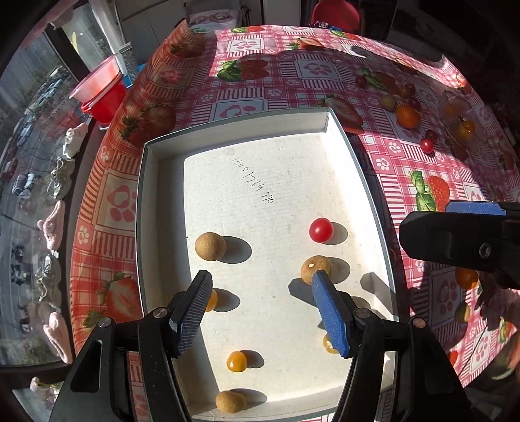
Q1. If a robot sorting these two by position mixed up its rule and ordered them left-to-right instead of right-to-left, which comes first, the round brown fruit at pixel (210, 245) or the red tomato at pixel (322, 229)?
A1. the round brown fruit

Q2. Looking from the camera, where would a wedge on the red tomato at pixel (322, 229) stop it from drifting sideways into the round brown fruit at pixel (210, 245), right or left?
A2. left

